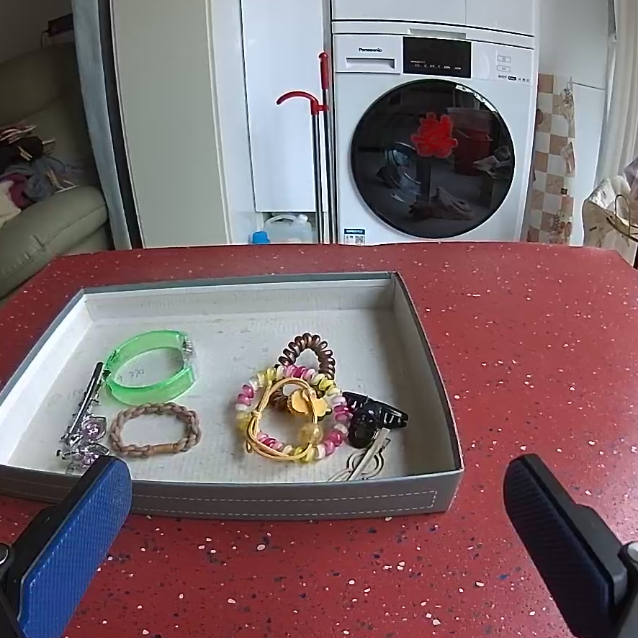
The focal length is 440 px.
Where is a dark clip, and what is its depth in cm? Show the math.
Position in the image: (369, 415)
Edge pixels: (362, 448), (377, 400)
Apparent size = √((377 − 362)² + (448 − 400)²) = 50 px
Physical size ≈ 3.0 cm
Depth = focal length × physical size / apparent size = 440 × 3.0 / 50 = 26.4 cm
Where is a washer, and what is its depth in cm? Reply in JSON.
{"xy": [433, 116], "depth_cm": 111.8}
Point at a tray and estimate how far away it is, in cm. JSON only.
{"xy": [237, 320], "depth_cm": 37.1}
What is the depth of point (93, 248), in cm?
109.5
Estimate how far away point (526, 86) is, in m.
1.026
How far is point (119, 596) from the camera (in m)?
0.175
